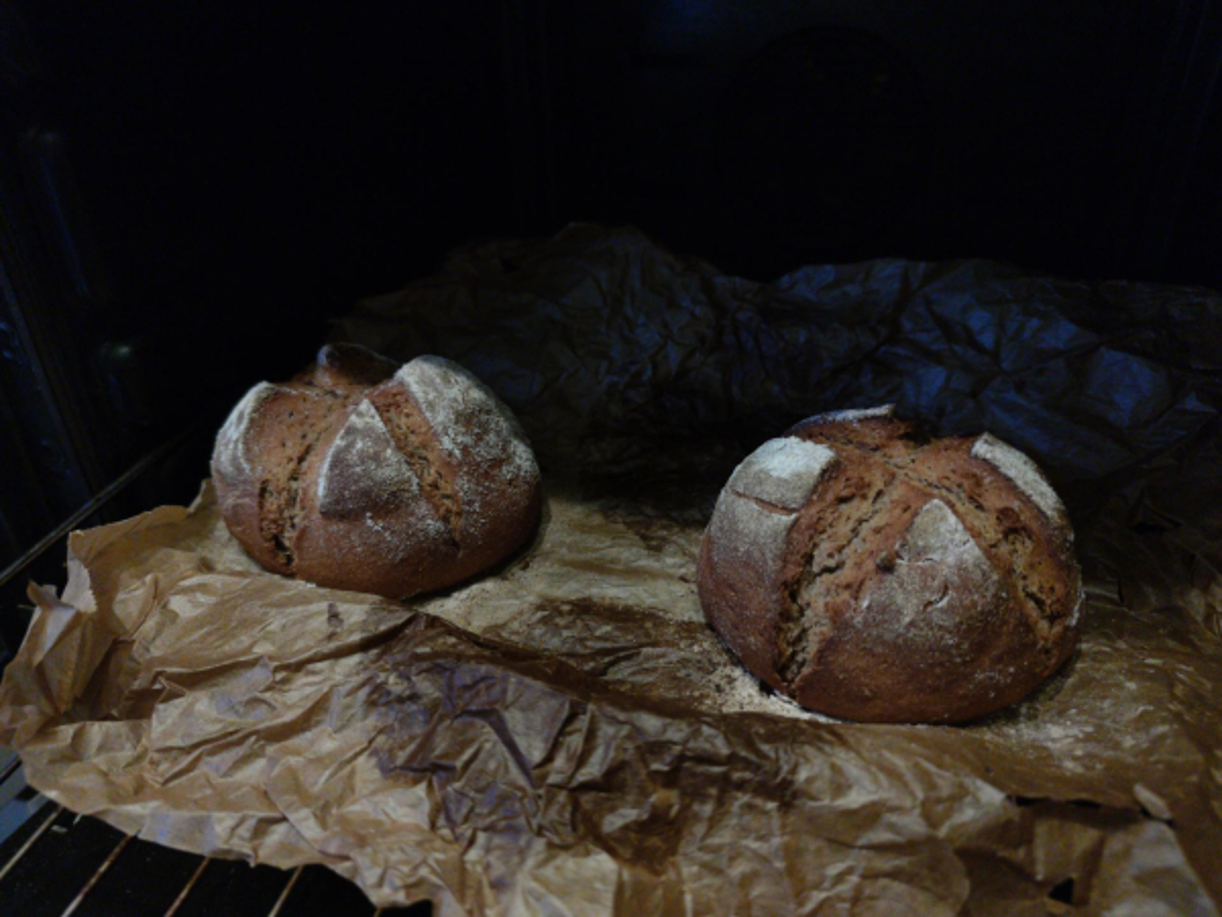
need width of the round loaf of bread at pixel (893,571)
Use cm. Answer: 16.5
